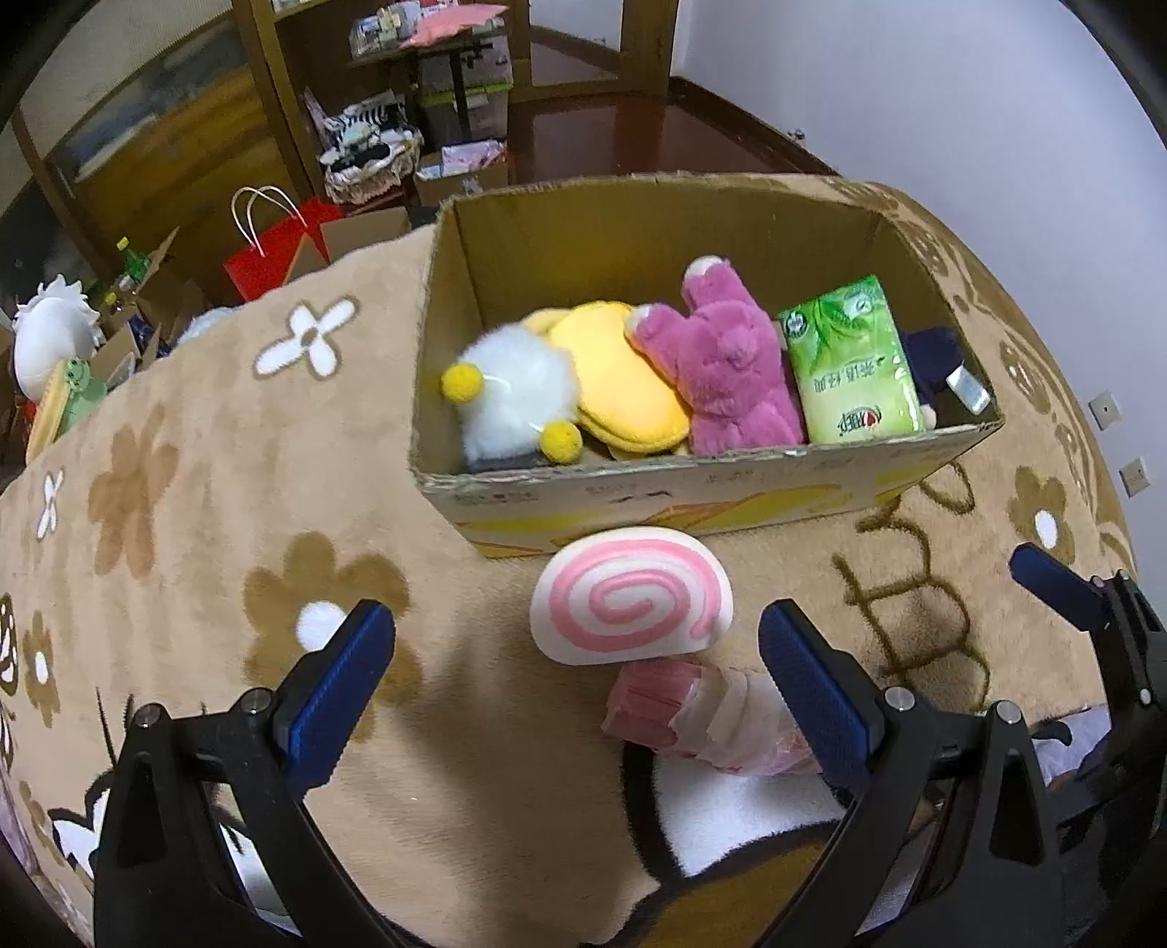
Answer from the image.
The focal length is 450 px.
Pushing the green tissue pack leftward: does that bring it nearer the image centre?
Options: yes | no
yes
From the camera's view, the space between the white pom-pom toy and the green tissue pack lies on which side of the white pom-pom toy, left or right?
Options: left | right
right
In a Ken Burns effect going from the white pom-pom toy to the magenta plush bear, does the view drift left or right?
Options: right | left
right
